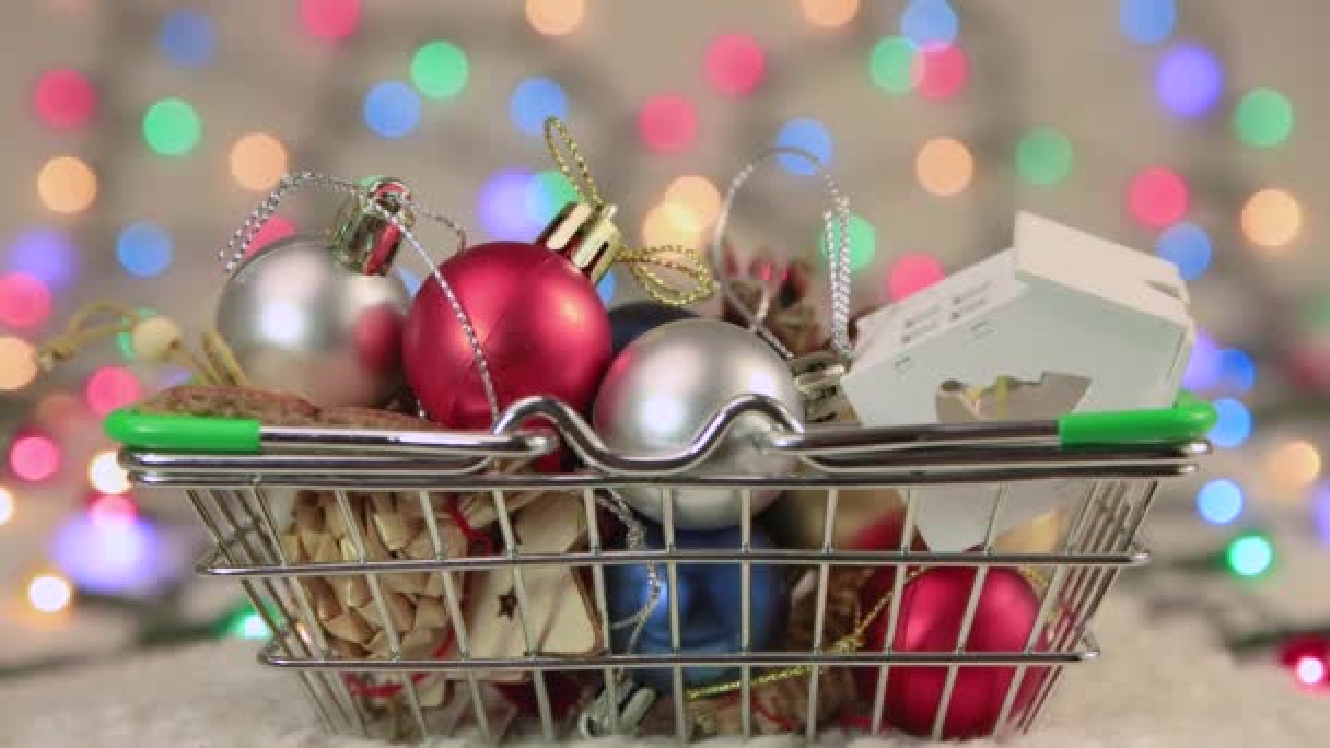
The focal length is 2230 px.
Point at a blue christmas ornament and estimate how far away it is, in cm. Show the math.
Location: (698, 606)
Edges: (611, 635), (784, 587)
Span in the image = √((784 - 611)² + (635 - 587)²) = 180 px
Physical span ≈ 3.2 cm
Distance = focal length × physical span / span in the image = 2230 × 3.2 / 180 = 39.6 cm
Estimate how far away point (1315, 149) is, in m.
0.58
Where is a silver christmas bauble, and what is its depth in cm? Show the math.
Location: (685, 401)
Edges: (681, 320), (709, 528)
Span in the image = √((709 - 681)² + (528 - 320)²) = 210 px
Physical span ≈ 3.7 cm
Distance = focal length × physical span / span in the image = 2230 × 3.7 / 210 = 39.3 cm
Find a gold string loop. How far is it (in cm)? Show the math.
Location: (633, 256)
Edges: (545, 121), (696, 300)
Span in the image = √((696 - 545)² + (300 - 121)²) = 234 px
Physical span ≈ 4.9 cm
Distance = focal length × physical span / span in the image = 2230 × 4.9 / 234 = 46.7 cm
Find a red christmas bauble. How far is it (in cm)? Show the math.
Location: (508, 331)
Edges: (405, 364), (602, 305)
Span in the image = √((602 - 405)² + (364 - 305)²) = 206 px
Physical span ≈ 3.7 cm
Distance = focal length × physical span / span in the image = 2230 × 3.7 / 206 = 40.1 cm
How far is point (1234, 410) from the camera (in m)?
0.59
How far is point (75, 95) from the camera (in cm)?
56.6
